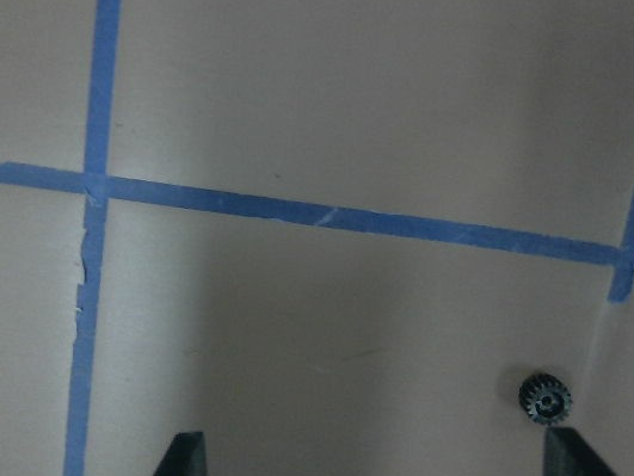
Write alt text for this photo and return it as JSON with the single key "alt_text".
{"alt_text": "A small black gear on a plain surface marked with lines of blue tape, with dark gripper tips at the bottom edge."}
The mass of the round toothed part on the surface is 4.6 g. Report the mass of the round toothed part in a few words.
4.6 g
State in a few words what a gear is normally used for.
Transmitting rotation between machine parts
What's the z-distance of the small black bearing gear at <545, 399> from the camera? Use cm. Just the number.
25.8
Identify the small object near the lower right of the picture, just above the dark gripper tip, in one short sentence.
It is a small, round black gear with a hole in its center.
